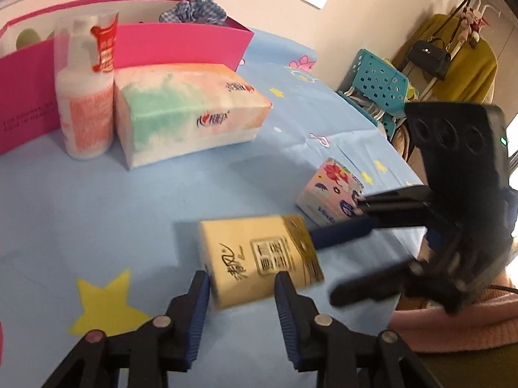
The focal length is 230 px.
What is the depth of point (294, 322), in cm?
7.8
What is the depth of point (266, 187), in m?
0.199
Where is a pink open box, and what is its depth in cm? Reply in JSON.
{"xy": [183, 47], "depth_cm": 16.7}
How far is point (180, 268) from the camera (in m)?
0.136
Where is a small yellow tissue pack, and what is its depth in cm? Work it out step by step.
Location: (261, 255)
Opposite edges: (249, 217), (270, 296)
Span in pixels = √((270 - 249)² + (296 - 217)²) = 82 px
Real span ≈ 4.9 cm
Distance = focal length × real span / span in pixels = 230 × 4.9 / 82 = 13.7 cm
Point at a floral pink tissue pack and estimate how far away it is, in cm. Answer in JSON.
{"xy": [329, 195], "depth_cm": 18.2}
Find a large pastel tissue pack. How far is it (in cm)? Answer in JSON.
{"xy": [190, 113], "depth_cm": 14.4}
